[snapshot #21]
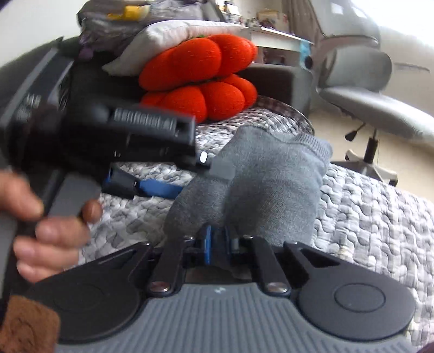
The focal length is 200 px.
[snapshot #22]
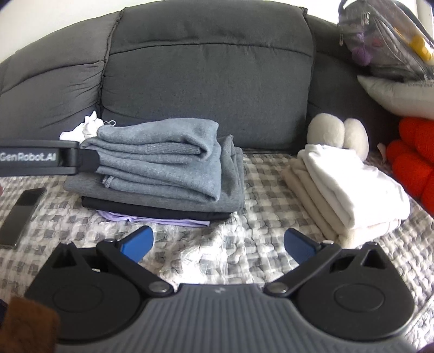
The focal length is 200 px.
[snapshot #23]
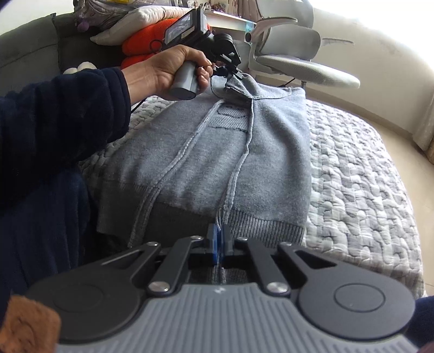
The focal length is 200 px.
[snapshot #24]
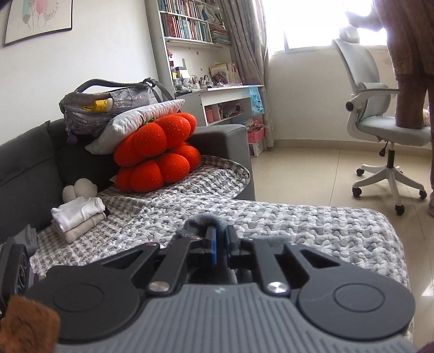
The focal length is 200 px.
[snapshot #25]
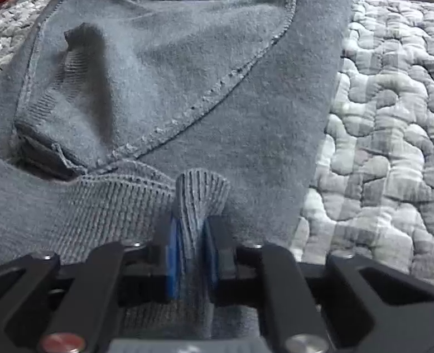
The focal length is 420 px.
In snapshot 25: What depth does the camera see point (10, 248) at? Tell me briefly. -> It's about 16.7 cm away.
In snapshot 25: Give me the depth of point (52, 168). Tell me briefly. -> Maybe 21.9 cm.
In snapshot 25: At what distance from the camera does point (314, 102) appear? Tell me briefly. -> Point (314, 102) sits about 20.7 cm away.
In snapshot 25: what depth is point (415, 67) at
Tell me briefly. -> It's roughly 22.3 cm from the lens.
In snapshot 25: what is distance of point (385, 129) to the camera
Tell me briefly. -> Looks like 20.0 cm.
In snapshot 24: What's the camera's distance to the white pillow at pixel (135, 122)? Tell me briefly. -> 69.6 cm.
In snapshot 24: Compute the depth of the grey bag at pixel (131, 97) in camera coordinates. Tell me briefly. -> The grey bag at pixel (131, 97) sits about 75.1 cm away.
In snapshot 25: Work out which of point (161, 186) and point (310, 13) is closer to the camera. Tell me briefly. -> Point (161, 186).
